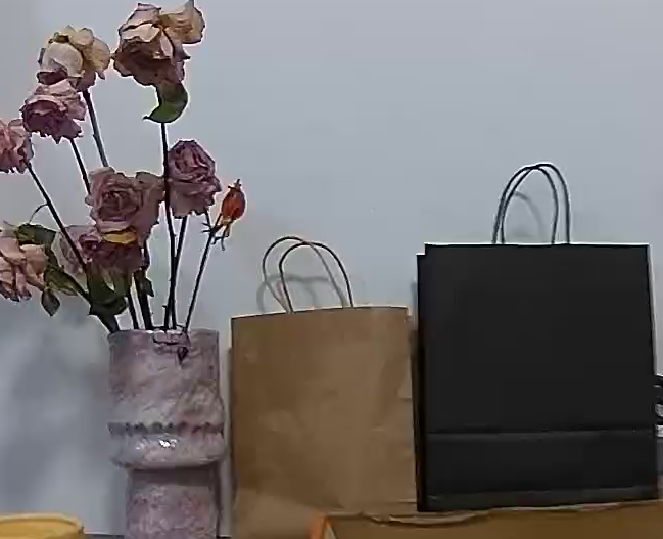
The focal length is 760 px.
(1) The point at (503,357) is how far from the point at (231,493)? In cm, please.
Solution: around 35.1 centimetres
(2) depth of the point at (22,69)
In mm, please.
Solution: around 981 millimetres
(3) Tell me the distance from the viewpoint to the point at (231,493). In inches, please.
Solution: around 33.8 inches
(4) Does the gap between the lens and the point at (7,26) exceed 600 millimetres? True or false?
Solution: true
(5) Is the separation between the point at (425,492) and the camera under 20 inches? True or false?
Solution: false
